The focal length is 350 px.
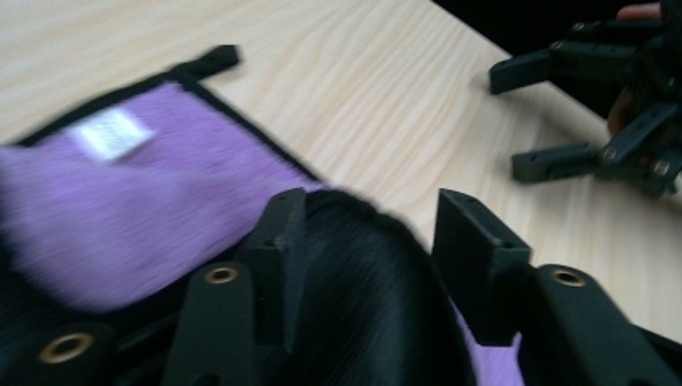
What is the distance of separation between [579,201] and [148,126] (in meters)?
0.260

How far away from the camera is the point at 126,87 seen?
15.6 cm

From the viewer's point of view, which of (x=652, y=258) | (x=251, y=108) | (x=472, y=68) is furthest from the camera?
(x=472, y=68)

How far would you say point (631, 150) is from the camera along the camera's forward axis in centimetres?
18.4

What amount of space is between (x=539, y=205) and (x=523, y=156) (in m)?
0.036

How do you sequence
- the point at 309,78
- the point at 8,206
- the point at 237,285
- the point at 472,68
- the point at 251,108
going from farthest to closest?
the point at 472,68 → the point at 309,78 → the point at 251,108 → the point at 8,206 → the point at 237,285

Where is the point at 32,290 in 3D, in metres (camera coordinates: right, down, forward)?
(-0.094, 0.030, 0.106)

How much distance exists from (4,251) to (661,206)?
15.15 inches

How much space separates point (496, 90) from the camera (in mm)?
266

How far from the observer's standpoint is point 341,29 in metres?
0.247

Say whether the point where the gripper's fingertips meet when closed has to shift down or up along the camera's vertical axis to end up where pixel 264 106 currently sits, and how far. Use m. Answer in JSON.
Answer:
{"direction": "up", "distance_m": 0.053}

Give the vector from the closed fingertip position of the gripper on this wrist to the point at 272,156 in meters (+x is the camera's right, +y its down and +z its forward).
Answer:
(-0.041, -0.024, 0.049)

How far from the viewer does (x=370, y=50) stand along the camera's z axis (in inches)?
9.65

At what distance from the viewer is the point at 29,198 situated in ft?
0.370

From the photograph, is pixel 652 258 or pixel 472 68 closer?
pixel 652 258

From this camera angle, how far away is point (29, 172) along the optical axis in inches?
4.62

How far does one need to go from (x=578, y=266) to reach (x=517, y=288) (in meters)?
0.164

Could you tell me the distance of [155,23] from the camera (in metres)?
0.190

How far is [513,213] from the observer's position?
207mm

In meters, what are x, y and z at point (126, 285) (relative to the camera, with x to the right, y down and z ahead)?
(-0.069, 0.030, 0.112)

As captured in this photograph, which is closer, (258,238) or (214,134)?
(258,238)

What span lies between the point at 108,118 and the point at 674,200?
0.391 meters

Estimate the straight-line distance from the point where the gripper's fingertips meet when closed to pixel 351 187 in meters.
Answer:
0.062

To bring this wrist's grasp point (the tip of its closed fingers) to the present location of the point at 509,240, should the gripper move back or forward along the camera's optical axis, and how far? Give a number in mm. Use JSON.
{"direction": "back", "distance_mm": 40}

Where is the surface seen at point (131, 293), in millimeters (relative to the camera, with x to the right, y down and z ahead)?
(-65, 31, 107)

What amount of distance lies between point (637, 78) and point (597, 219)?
91 millimetres

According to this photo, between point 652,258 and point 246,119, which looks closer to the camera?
point 246,119
